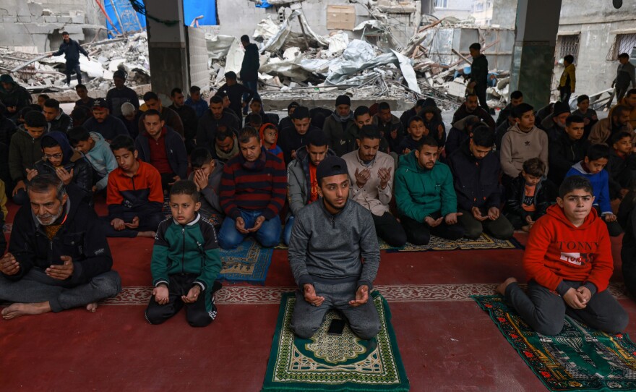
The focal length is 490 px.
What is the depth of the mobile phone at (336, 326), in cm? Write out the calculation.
Opposite edges: (328, 326), (345, 326)
Physical size parallel to the image plane ~ 10.5 cm
Apparent size = 345 - 328 = 17 px
Distance = focal length * physical size / apparent size = 490 * 10.5 / 17 = 302.6 cm
